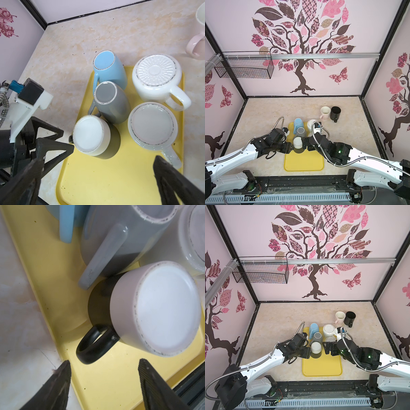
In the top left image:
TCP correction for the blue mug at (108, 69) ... Right by 1 inch / up by 1 inch.
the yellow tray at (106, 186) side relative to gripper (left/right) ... Right.
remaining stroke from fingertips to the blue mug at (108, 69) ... 8 inches.
